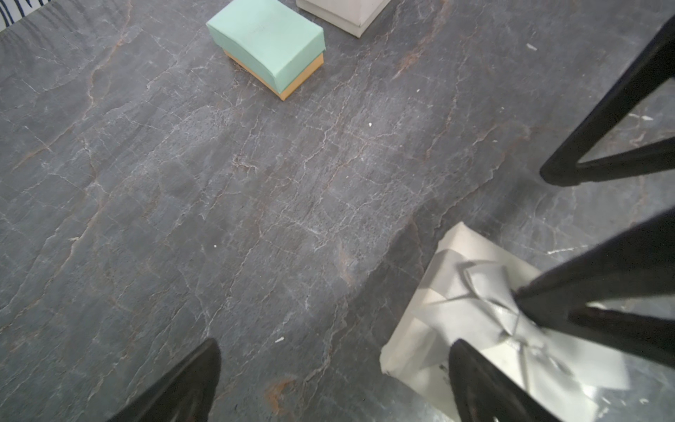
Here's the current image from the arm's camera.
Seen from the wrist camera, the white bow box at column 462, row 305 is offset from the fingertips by 0.054 m to the right.
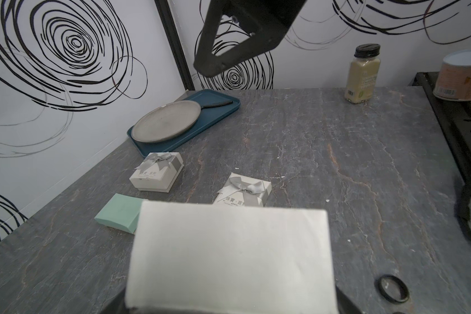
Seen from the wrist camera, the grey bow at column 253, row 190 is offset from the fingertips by 0.033 m to the right.
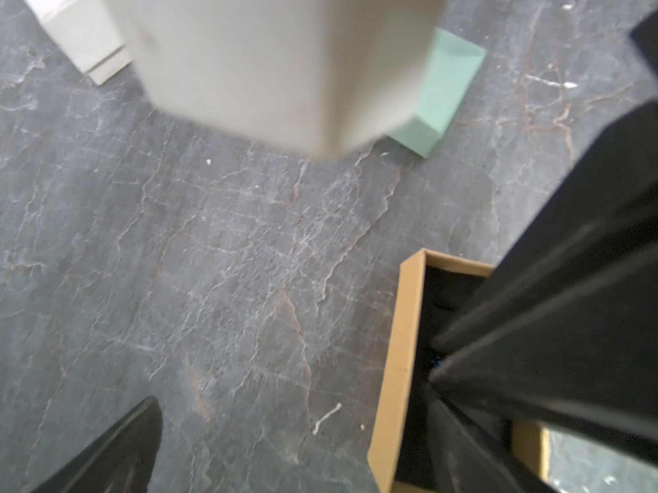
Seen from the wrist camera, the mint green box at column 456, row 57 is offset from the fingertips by 0.075 m to the right.
